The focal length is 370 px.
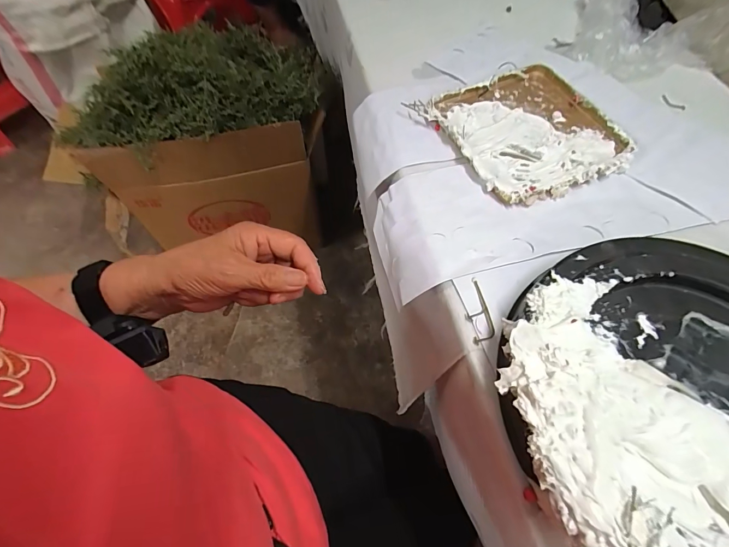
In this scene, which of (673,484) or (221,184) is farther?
(221,184)

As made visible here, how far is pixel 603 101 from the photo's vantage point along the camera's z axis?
498mm

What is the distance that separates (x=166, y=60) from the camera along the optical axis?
2.346ft

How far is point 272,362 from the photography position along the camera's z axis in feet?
3.460

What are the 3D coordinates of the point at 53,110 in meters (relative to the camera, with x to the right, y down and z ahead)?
(-0.771, -0.404, 0.911)

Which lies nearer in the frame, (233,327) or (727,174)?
(727,174)

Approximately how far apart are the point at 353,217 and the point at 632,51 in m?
0.776

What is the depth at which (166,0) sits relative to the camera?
1189 mm

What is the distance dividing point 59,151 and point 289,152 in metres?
0.528

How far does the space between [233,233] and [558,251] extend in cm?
31.3

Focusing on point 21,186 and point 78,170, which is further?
point 21,186

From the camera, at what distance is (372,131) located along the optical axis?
0.494 meters

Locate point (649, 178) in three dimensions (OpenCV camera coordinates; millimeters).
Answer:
(327, -108, 422)

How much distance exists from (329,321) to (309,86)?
2.083ft

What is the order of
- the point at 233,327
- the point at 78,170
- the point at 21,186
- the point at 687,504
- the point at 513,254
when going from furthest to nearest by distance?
the point at 21,186, the point at 233,327, the point at 78,170, the point at 513,254, the point at 687,504

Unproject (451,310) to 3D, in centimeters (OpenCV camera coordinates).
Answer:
(8.3, 3.6, 35.3)

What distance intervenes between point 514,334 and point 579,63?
1.549 ft

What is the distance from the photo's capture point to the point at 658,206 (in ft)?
1.337

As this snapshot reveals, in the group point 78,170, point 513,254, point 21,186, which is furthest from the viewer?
point 21,186

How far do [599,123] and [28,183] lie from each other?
5.673 ft

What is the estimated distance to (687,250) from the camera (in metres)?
0.338

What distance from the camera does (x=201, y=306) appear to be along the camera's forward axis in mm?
311

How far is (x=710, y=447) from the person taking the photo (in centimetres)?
25.3
